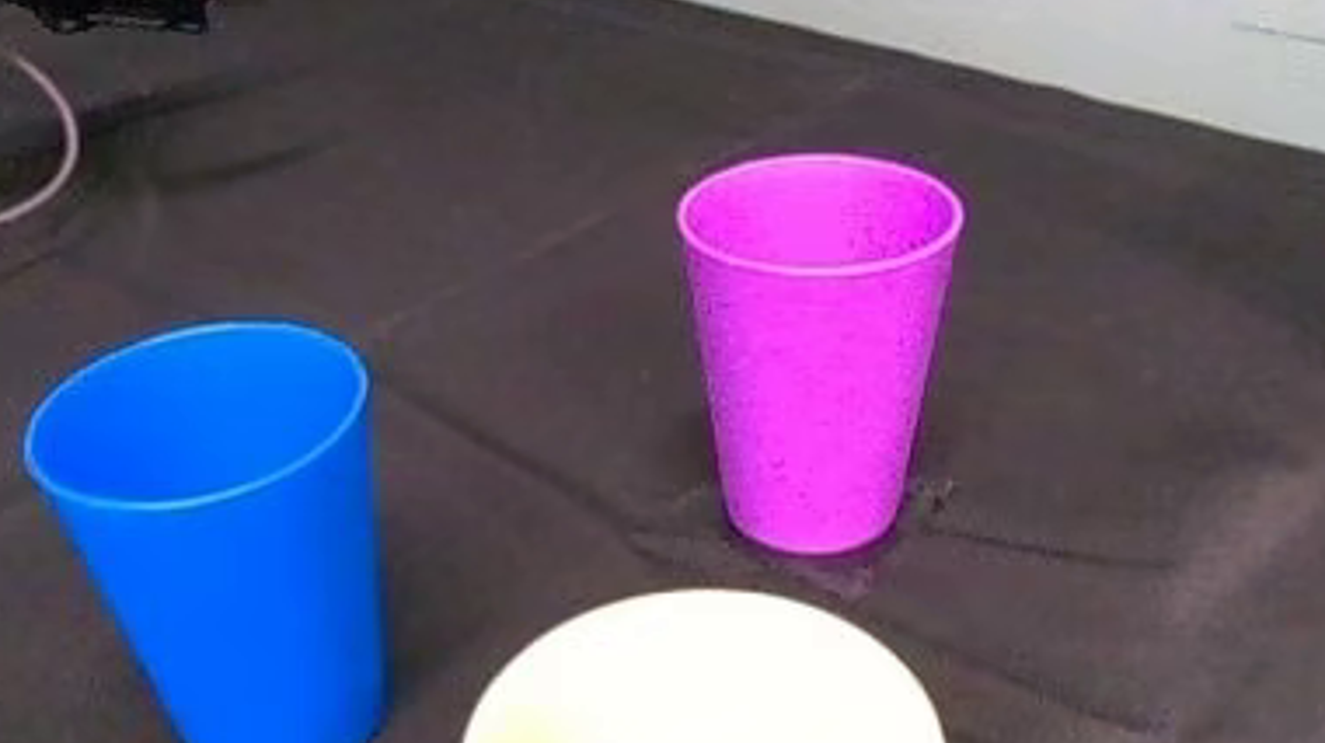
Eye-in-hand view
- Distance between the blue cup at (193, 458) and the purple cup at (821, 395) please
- 5.4 in
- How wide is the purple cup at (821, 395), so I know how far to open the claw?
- 2.0 in
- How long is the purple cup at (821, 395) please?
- 3.8 in
